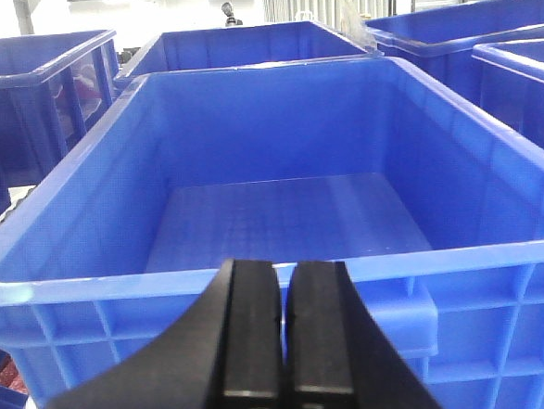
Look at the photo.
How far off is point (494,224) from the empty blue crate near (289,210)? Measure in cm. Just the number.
26.8
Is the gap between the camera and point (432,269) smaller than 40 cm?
yes
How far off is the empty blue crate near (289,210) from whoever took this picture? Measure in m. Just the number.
0.564
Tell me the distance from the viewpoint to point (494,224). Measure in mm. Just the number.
335
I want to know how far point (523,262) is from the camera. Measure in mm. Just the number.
201
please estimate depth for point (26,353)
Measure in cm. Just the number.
22.1
